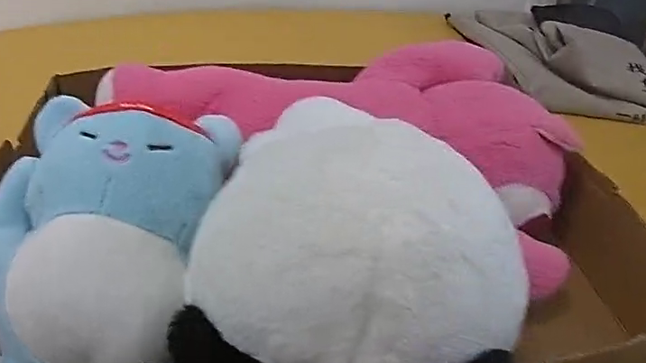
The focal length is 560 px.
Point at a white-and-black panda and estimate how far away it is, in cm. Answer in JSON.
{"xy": [356, 261], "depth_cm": 20.8}
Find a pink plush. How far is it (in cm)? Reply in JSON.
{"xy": [447, 89], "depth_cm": 41.7}
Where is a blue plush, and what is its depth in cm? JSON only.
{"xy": [86, 228], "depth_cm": 23.1}
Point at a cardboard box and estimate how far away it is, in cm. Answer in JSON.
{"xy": [627, 310], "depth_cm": 38.0}
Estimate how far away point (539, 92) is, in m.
0.672
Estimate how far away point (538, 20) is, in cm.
88.4
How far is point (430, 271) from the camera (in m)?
0.211
